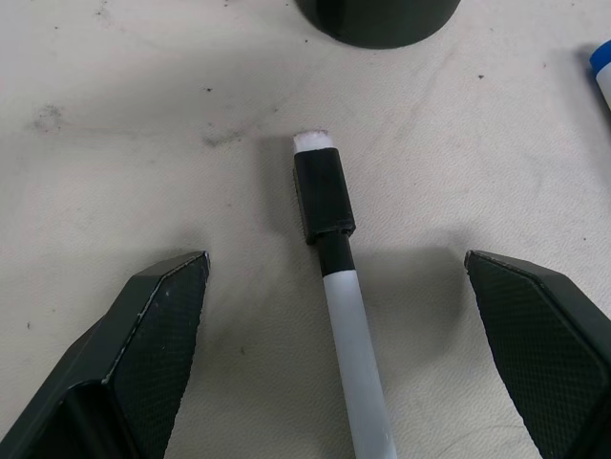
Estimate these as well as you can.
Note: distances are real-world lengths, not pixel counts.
(1) Determine the distance from the spot at column 239, row 410 to the spot at column 389, row 318. Round it. Reply in plain English.
Solution: ~4cm
(2) Camera-to-spot at column 239, row 410 range? Round it. Reply in plain English.
Solution: I'd say 9cm.
(3) The spot at column 178, row 237 is how far from the camera? Round it. Reply in plain English.
Solution: About 11cm.
(4) How distant is the spot at column 592, row 34 from the spot at column 60, row 244? Round it. Reply in plain English.
Solution: Close to 19cm.
(5) Estimate how far from the lens the spot at column 161, row 228 is. Round it. Reply in plain English.
Solution: It's about 11cm away.
(6) distance from camera to the spot at column 250, row 185? Round it. Reply in plain English.
Solution: That's 11cm.
(7) Of the spot at column 60, row 244 and the spot at column 592, row 34, which lies nearer to the camera? Reply in plain English.
Solution: The spot at column 60, row 244 sits closer.
(8) What distance separates the spot at column 389, row 318 from the camera? Round it. Reply in plain English.
Solution: Roughly 10cm.
